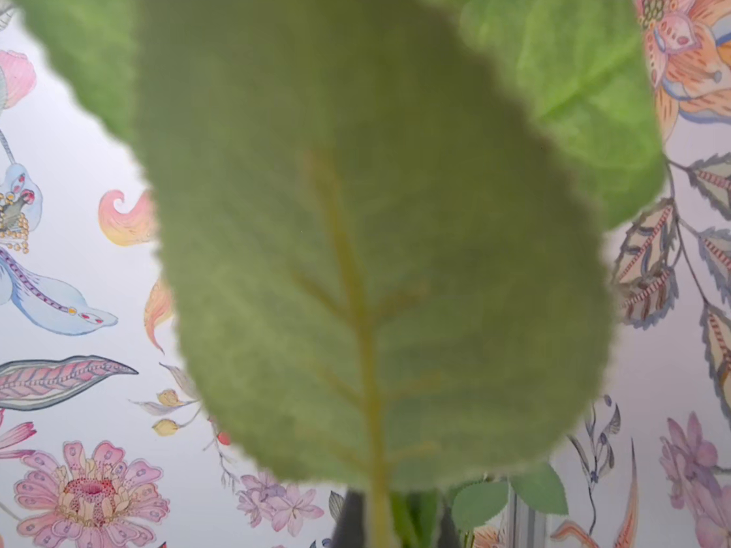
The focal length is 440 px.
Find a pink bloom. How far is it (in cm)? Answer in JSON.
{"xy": [96, 494], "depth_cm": 46.6}
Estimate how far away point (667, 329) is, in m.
0.320
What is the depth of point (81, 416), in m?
0.450
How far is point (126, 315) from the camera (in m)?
0.440
